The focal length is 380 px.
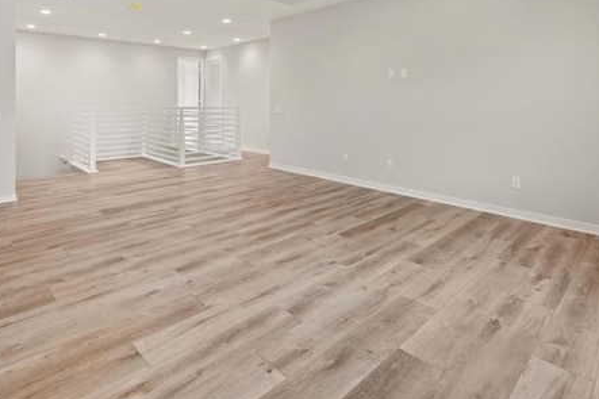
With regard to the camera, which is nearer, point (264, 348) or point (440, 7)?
point (264, 348)

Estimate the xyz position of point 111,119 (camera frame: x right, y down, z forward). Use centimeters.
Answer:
(-478, -203, 923)

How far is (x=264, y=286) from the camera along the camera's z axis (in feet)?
8.57

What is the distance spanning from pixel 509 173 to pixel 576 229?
82 cm

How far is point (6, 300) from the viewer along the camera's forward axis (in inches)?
89.1

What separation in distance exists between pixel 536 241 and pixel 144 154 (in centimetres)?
763

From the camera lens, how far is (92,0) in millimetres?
5290

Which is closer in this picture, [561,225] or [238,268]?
[238,268]

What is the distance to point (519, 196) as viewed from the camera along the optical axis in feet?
14.6

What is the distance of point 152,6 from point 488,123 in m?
5.10

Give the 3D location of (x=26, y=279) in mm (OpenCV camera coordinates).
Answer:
(-1882, 545, 2543)

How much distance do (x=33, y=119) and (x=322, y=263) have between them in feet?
27.0

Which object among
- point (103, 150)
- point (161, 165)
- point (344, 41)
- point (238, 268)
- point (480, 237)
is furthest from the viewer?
point (103, 150)

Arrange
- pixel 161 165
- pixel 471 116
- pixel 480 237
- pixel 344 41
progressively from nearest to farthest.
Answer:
pixel 480 237, pixel 471 116, pixel 344 41, pixel 161 165

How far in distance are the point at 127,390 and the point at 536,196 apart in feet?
14.1

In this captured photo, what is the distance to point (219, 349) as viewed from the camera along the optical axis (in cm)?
192

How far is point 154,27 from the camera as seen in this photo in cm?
727

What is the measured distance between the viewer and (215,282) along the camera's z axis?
2637mm

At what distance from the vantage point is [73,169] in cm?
823

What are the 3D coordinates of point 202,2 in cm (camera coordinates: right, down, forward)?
(-148, -298, 547)

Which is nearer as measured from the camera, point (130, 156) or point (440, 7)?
point (440, 7)

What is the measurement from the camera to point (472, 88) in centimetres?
464

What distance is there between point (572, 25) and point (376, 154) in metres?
2.65
